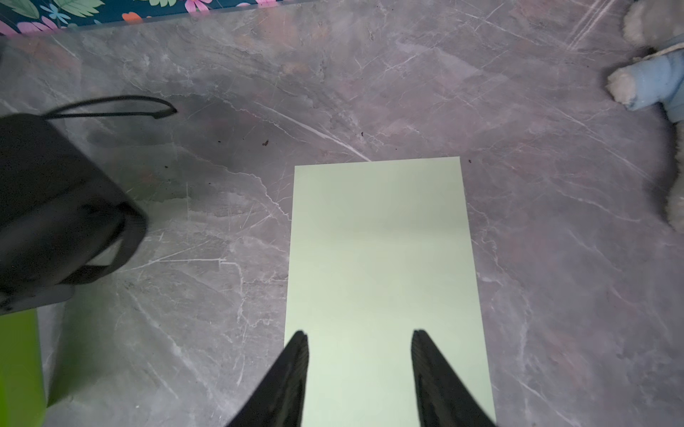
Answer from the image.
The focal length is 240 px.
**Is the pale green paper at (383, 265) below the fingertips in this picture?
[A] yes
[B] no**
B

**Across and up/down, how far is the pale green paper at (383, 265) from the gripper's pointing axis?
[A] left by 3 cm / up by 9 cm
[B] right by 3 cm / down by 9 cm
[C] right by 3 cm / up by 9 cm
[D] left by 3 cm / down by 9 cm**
B

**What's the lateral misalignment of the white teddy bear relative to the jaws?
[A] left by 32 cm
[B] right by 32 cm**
B

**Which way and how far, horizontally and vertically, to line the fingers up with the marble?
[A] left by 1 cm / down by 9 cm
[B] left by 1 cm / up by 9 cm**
B

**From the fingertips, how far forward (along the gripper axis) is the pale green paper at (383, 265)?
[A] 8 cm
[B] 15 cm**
B

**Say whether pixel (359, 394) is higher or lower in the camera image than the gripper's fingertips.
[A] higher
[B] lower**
B

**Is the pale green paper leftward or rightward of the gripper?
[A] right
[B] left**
A

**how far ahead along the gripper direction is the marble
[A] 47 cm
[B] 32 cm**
B

